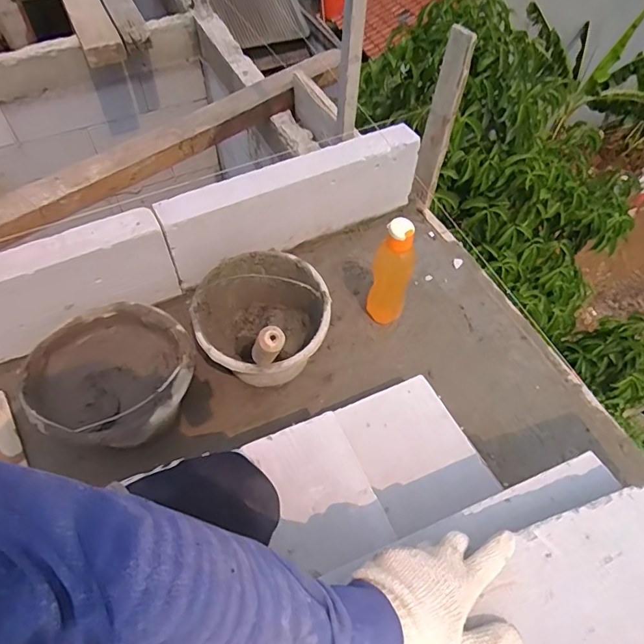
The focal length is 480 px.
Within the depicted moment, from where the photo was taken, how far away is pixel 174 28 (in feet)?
6.593

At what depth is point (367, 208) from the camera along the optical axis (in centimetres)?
114.0

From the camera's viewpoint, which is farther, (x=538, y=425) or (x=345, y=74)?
(x=345, y=74)

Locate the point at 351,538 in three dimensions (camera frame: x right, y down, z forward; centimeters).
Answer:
(3.9, 28.8, 63.9)

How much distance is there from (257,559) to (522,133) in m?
2.553

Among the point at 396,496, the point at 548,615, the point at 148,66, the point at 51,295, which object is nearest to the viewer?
the point at 548,615

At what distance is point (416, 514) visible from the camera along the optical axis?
727 millimetres

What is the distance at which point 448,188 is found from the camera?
2.431m

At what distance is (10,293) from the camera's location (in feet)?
2.611

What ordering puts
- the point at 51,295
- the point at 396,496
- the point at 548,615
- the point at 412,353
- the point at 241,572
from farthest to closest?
the point at 412,353 → the point at 51,295 → the point at 396,496 → the point at 548,615 → the point at 241,572

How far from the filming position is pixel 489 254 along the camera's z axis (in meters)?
2.664

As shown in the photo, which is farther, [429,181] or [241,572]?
[429,181]

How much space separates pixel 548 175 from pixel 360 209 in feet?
5.798

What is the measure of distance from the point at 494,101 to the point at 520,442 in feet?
6.334

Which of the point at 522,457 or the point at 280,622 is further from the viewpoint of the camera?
the point at 522,457

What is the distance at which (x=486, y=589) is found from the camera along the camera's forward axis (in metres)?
0.470

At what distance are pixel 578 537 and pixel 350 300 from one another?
643 mm

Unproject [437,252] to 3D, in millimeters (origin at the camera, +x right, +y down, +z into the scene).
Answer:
(272, -163, 1132)

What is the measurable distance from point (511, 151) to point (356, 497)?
90.71 inches

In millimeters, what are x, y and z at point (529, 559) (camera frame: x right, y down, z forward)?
(211, 241, 489)

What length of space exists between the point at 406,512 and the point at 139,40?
1.961 m

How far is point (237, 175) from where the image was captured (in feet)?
3.312

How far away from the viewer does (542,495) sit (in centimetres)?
59.8
